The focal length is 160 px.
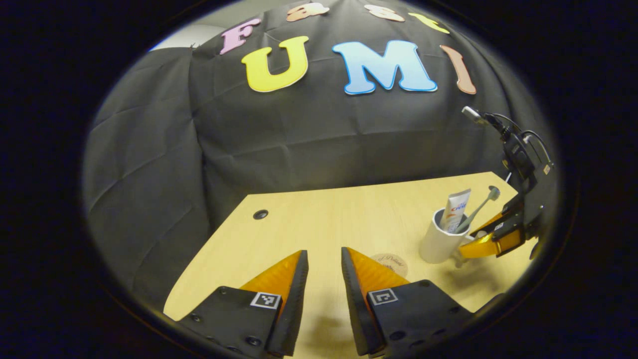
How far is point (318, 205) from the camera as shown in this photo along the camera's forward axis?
492mm

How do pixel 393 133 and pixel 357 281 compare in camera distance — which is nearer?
pixel 357 281

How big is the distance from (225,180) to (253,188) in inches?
7.49

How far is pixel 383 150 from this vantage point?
610mm

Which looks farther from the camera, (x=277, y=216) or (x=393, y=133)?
(x=393, y=133)

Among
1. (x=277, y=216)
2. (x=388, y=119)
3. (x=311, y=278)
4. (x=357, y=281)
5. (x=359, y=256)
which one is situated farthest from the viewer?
(x=388, y=119)

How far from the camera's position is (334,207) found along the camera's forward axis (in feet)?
1.540

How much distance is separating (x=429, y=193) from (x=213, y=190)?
1093mm

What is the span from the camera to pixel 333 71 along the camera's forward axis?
0.521 meters

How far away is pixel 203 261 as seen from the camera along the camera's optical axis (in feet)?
0.947

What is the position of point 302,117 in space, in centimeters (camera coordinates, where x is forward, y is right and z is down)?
(62.1, -7.1, -31.0)

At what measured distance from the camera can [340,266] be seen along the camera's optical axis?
0.278m

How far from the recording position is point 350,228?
379mm

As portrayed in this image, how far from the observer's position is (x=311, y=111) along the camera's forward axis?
609 millimetres

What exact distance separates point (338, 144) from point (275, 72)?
1.556ft

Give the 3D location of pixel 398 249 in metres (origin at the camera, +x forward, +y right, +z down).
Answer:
(0.284, 0.172, 0.168)

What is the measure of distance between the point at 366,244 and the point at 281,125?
607 mm

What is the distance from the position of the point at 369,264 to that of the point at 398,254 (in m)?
0.232

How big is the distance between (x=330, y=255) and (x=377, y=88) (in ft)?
2.288

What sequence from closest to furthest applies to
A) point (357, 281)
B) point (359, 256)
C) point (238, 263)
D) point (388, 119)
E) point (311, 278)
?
point (357, 281) → point (359, 256) → point (311, 278) → point (238, 263) → point (388, 119)

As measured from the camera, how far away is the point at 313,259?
30.6 cm

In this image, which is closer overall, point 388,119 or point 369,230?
point 369,230

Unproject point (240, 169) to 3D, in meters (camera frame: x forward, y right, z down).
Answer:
(0.749, -0.409, -0.072)
